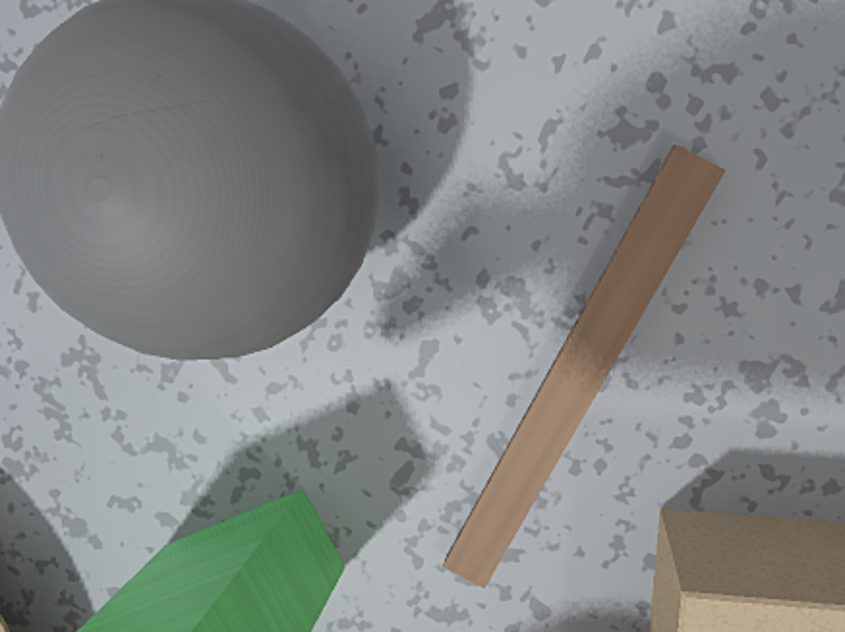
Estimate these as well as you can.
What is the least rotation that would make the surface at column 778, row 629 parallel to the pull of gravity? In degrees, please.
around 90 deg

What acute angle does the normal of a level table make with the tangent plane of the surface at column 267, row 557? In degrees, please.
around 0 deg

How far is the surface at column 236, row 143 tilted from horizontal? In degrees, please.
around 36 deg

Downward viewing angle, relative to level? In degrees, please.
around 75 deg

